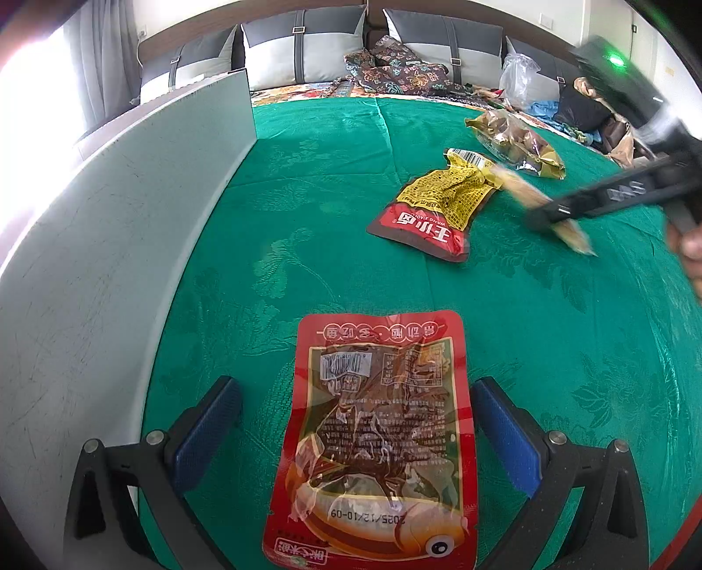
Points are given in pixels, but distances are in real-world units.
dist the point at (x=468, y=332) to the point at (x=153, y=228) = 19.2cm
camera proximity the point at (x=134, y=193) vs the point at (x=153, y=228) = the point at (x=134, y=193)
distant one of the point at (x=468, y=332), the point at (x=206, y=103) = the point at (x=206, y=103)
